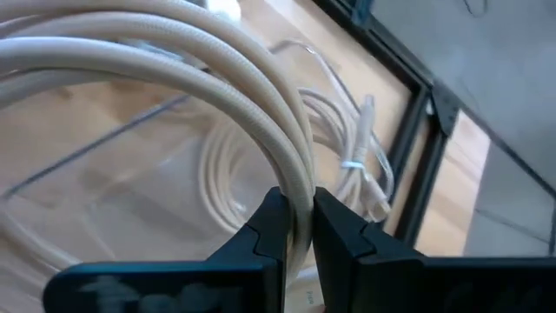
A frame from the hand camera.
(1) How much distance separates the camera from the cream coil at (295, 175)? In centimeters, please. Number only.
Solution: 9.2
(2) How much distance separates the camera from the spot at (102, 61)? In centimeters, please. Number only.
Solution: 7.0
(3) How much distance separates the camera from the spot at (182, 176)? In centimeters, please. Number only.
Solution: 27.2
(4) How much distance separates the camera from the spot at (172, 106)? In centimeters, please. Number only.
Solution: 27.8
(5) How much distance separates the camera from the spot at (348, 119)? In centimeters, please. Number only.
Solution: 24.4
